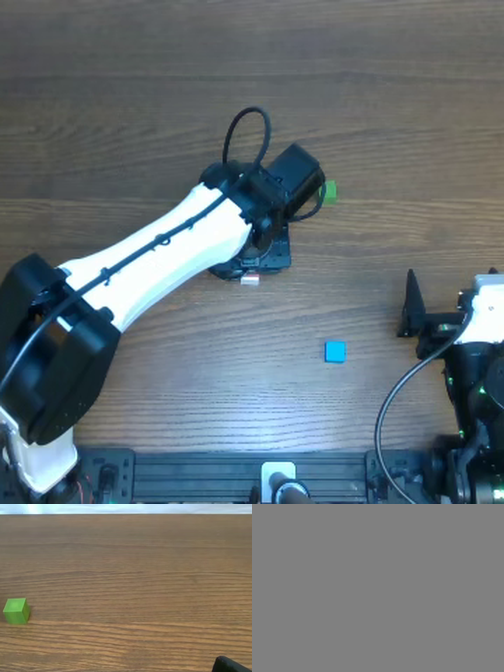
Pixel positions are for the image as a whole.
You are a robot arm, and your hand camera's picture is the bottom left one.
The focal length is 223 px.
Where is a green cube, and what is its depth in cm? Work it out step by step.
Position in the image: (16, 609)
Endpoints: (3, 611), (30, 611)
Apparent span = 30 − 3 = 27 px
True span ≈ 3.7 cm
Distance from the camera = focal length × true span ÷ apparent span = 223 × 3.7 ÷ 27 = 30.6 cm
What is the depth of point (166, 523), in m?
0.550
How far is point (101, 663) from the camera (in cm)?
26.9
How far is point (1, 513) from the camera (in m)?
0.616
